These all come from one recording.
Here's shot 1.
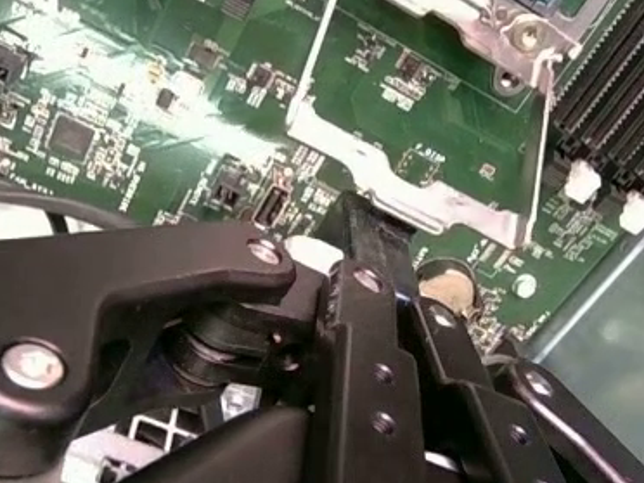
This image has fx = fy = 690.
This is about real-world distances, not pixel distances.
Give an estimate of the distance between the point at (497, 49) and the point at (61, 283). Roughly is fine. 139 millimeters
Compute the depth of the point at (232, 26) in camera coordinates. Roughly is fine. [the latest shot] 184 millimeters
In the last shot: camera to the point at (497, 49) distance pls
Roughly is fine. 183 millimeters
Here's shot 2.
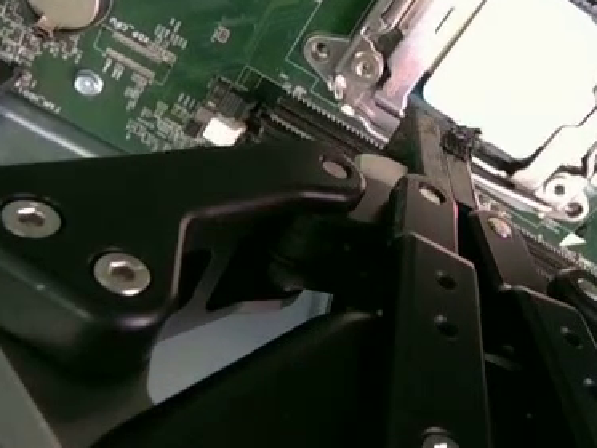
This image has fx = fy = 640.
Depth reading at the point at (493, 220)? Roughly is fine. 125 millimeters
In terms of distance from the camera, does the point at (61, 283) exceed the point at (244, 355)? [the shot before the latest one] no
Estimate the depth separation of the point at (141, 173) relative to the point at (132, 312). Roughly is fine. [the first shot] 113 millimeters
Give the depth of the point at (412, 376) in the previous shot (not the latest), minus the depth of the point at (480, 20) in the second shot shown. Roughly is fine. -58 millimeters
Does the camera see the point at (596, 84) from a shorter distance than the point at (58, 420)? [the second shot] no
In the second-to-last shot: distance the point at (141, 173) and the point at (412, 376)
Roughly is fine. 130 millimeters
